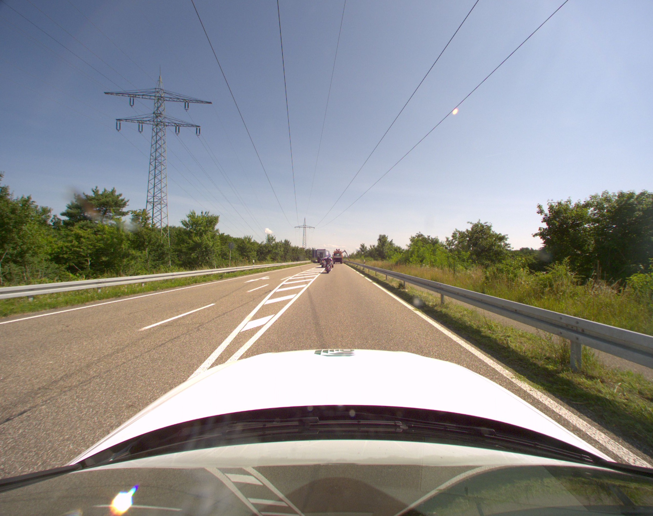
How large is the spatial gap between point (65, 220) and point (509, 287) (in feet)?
160

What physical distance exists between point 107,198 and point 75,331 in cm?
4139

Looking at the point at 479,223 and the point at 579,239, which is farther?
the point at 479,223

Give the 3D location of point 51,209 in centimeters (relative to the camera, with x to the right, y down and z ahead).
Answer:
(-1936, -322, 1691)

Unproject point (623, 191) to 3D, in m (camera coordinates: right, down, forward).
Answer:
(14.74, -3.26, 12.33)

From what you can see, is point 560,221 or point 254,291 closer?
point 254,291

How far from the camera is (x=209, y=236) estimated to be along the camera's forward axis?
2313 cm

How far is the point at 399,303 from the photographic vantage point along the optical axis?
786 centimetres

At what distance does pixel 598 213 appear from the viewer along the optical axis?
512 inches

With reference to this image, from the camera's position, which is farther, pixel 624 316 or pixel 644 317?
pixel 624 316

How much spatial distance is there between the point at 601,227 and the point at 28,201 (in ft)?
94.3

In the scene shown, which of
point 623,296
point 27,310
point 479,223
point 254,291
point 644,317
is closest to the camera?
point 644,317

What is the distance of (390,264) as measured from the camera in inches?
1098

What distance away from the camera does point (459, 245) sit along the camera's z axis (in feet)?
93.8

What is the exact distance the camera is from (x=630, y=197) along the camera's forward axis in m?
12.3

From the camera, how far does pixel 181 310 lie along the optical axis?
7.27 meters

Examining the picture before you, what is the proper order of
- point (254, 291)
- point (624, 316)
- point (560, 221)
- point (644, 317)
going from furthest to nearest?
point (560, 221) → point (254, 291) → point (624, 316) → point (644, 317)

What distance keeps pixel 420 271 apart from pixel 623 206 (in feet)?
34.9

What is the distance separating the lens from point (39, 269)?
1407 centimetres

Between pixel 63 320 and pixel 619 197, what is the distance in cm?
2292

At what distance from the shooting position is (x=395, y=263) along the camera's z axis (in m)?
28.1

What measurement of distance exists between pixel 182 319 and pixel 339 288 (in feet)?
23.3

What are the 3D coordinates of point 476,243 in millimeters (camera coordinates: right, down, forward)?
(15026, -1389, 25179)
